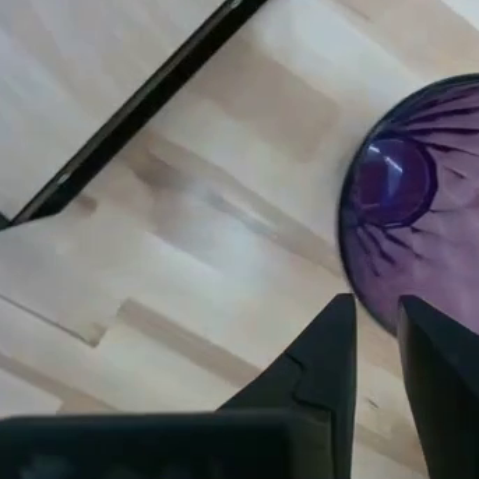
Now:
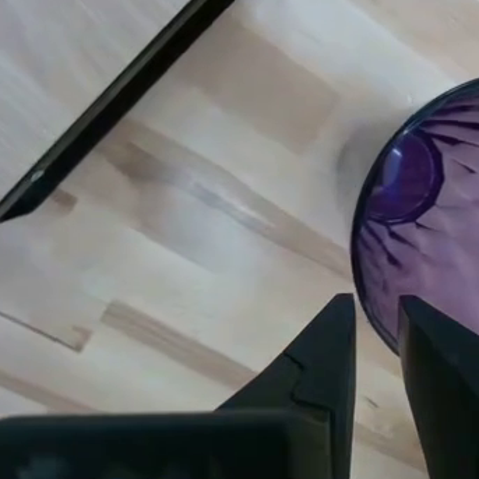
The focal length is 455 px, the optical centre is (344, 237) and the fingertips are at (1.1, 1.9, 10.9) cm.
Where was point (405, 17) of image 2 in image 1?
[399, 36]
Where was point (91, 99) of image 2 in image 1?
[115, 109]
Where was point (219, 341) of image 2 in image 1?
[228, 339]
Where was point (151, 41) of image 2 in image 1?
[169, 58]
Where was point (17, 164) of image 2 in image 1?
[47, 166]
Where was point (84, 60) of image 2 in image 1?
[109, 74]
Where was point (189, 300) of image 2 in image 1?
[199, 300]
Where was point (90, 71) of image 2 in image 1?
[112, 81]
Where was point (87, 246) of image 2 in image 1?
[106, 247]
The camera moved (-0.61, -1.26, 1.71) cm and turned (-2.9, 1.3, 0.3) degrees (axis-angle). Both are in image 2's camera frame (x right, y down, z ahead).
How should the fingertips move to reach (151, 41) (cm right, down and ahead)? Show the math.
Same point in image 1: (169, 58)
Lens distortion: small, but the parallax is too slight for a reliable depth
Depth by eye ~ 20.4 cm
Right of the camera ~ -8.8 cm
Down from the camera ~ -8.9 cm
Offset = (right, down, depth) - fingertips = (-8.8, -8.9, 20.4) - (1.1, 1.9, 10.9) = (-9.9, -10.8, 9.5) cm
Between the fingers? no
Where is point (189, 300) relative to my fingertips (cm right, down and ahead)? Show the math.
Same point in image 1: (199, 300)
Lens distortion: small
Without the rotation = (199, 300) rotated by (2.9, -1.3, -0.3) degrees = (189, 278)
Shift in y = 278 - 300 = -22 px
Pixels from centre = 278 - 237 = 41 px
Depth = (focal length * move down - pixels from centre * move ahead) / shift = (455 * (-1.26) - 41 * 1.71) / (-22) = (-573.3 - 70.11) / (-22) = -643.41 / (-22) = 29.2 cm
Right of the camera = (x - centre x) * depth / focal length = (189 - 344) * 29.2 / 455 = -9.9 cm
Down from the camera = (y - centre y) * depth / focal length = (300 - 237) * 29.2 / 455 = 4.0 cm
Offset = (right, down, depth) - fingertips = (-9.9, 4.0, 29.2) - (1.1, 1.9, 10.9) = (-11.0, 2.1, 18.3) cm
Between the fingers? no
